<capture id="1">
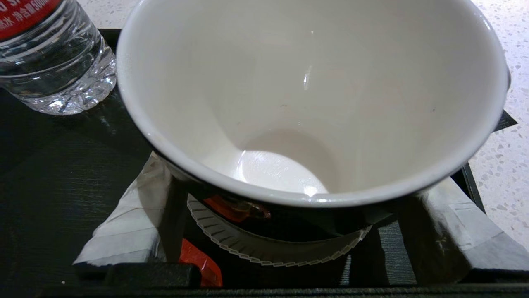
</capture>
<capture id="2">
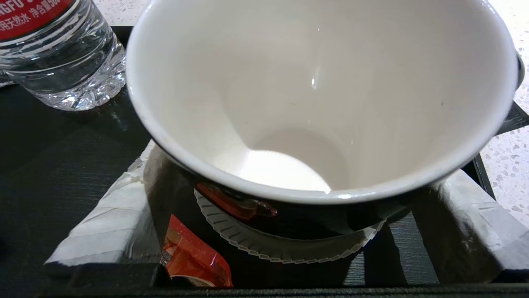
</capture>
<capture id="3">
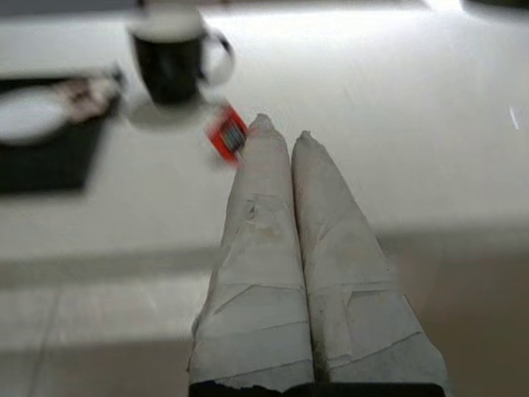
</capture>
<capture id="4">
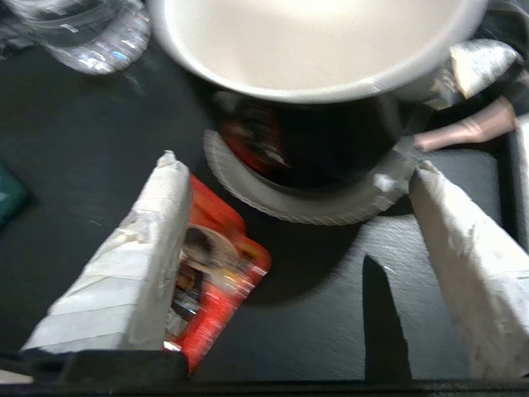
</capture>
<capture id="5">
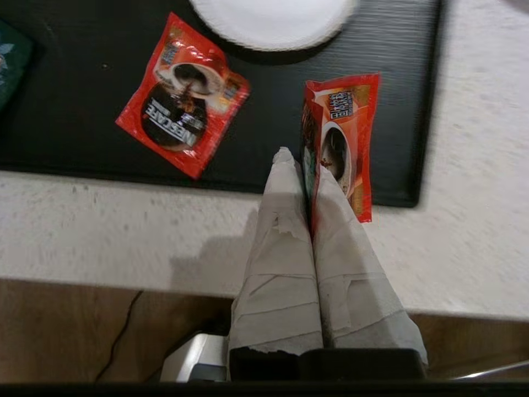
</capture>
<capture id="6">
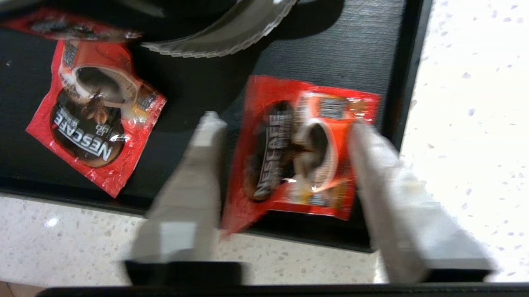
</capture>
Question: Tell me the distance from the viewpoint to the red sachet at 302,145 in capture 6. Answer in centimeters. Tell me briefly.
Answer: Maybe 12.4 centimeters.

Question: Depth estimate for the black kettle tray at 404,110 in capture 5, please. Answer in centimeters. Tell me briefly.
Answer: About 20.8 centimeters from the camera.

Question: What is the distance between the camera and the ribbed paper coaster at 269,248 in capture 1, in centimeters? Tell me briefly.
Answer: About 12.4 centimeters.

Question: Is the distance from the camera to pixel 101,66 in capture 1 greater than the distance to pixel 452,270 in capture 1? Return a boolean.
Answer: True

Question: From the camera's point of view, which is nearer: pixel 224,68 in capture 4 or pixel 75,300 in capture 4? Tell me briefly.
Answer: Looks like pixel 75,300 in capture 4.

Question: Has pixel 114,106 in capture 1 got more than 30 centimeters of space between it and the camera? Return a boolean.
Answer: False

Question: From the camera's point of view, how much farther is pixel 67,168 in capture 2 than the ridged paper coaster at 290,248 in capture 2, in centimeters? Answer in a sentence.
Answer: I'd say 4.1 centimeters.

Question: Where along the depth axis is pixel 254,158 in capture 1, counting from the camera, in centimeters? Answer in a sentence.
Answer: The camera is 13.6 centimeters from pixel 254,158 in capture 1.

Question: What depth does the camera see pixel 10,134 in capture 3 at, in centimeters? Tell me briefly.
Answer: Close to 49.9 centimeters.

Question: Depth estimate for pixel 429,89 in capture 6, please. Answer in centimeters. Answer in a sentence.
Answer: That's 11.5 centimeters.

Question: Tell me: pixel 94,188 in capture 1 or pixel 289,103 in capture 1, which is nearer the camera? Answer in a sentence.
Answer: Pixel 289,103 in capture 1 sits closer.

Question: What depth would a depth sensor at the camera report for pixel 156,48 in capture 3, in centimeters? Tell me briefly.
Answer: Looks like 52.1 centimeters.

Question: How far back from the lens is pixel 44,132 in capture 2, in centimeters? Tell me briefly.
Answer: Roughly 17.8 centimeters from the viewpoint.

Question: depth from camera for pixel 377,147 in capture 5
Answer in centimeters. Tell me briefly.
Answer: 21.4 centimeters or so.

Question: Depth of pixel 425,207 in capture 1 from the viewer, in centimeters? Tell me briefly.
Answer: 7.7 centimeters, roughly.

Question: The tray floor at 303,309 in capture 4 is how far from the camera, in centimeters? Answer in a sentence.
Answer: It's roughly 15.6 centimeters from the lens.

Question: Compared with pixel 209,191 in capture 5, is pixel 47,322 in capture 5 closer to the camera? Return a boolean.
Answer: False

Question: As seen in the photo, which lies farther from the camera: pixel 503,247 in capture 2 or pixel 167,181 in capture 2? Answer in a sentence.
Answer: Pixel 167,181 in capture 2 lies farther out.

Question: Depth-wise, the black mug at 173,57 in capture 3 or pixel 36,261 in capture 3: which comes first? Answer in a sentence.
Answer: Pixel 36,261 in capture 3 is the nearer one.

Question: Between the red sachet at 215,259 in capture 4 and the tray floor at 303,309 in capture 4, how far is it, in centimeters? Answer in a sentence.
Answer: The distance is about 4.5 centimeters.

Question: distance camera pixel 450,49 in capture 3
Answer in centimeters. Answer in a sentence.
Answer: It's roughly 70.3 centimeters from the lens.

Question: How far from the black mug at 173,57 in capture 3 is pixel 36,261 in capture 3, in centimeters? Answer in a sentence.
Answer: They're about 26.9 centimeters apart.

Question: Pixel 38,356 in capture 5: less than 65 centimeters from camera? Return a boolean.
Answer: False

